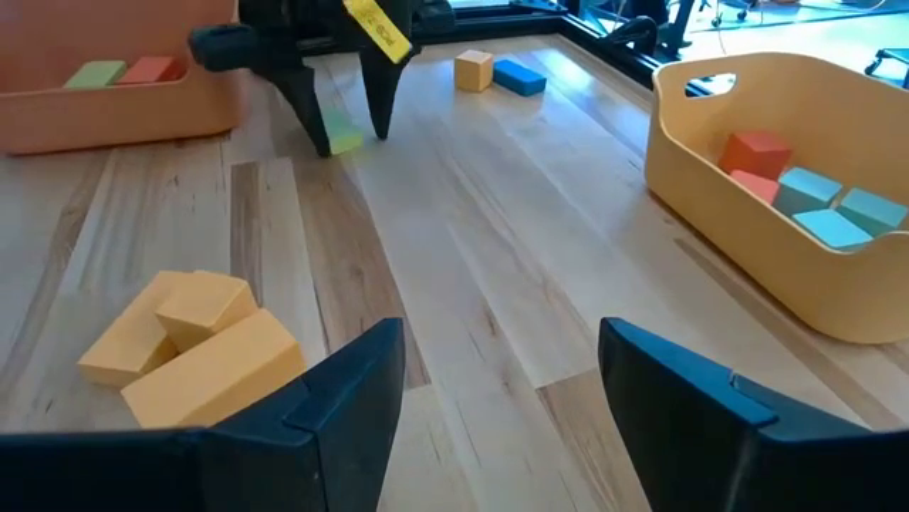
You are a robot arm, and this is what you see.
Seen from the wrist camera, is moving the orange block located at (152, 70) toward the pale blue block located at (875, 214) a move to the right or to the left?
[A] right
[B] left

[A] right

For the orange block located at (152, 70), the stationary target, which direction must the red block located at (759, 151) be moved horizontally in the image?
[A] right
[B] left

[B] left

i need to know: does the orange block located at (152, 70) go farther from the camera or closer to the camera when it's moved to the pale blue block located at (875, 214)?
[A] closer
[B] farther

[A] closer

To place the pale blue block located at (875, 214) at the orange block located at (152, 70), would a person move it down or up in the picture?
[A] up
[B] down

[A] up

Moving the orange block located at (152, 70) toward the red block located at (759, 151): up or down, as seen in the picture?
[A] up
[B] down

[B] down

